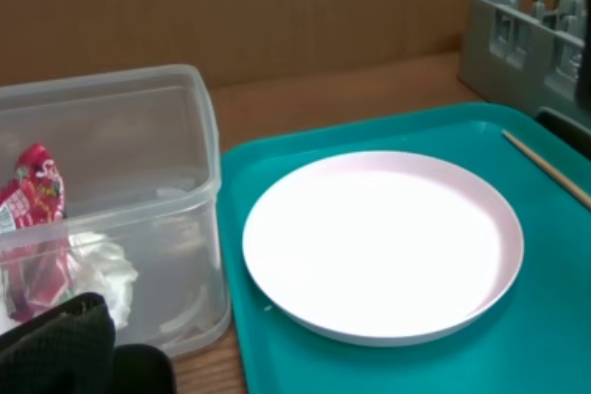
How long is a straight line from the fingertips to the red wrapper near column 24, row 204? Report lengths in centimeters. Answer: Something like 32.2 cm.
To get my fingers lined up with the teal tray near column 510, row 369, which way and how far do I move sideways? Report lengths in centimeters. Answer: 8.3 cm right to line up with the teal tray near column 510, row 369.
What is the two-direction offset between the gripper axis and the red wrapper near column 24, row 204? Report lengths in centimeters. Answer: In the gripper's own frame, pointing the fingers straight at the red wrapper near column 24, row 204 calls for a shift of 21.9 cm left and 11.1 cm down.
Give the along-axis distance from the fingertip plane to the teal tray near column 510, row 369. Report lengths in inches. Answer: It's 4.8 in.
